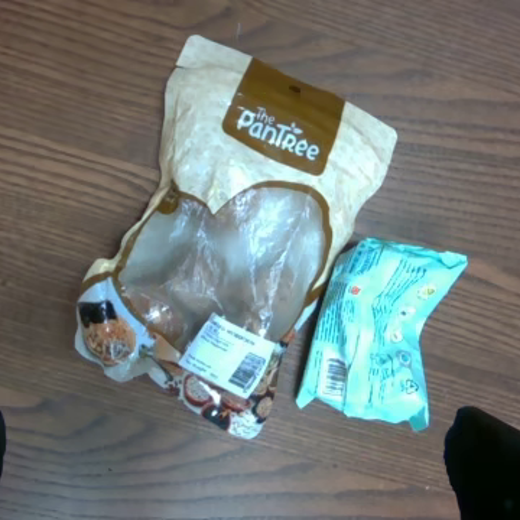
[request] Answer true or false: the teal packet at (x=395, y=276) is to the left of the brown Pantree pouch.
[reply] false
[request] To drag the teal packet at (x=395, y=276) away from the brown Pantree pouch, should I pull it leftward in the picture?
[reply] no
